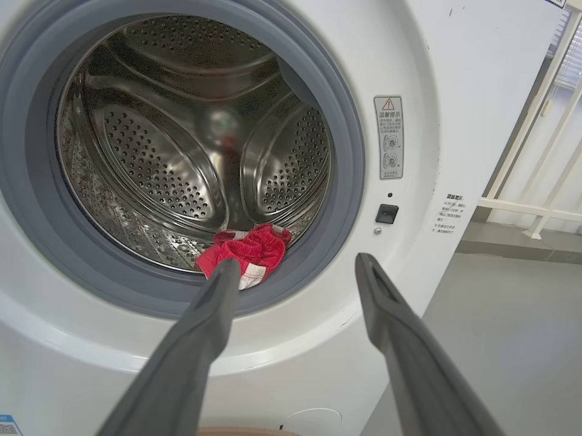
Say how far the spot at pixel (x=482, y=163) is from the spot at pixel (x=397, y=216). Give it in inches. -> 3.7 inches
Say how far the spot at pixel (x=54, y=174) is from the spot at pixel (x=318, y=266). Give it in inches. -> 10.7 inches
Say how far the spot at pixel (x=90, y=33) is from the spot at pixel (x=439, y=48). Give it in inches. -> 10.0 inches
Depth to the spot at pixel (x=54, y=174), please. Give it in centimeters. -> 28.0 centimeters
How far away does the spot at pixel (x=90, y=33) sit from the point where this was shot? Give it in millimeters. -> 201 millimeters
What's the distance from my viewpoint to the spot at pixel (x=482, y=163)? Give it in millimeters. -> 269 millimeters
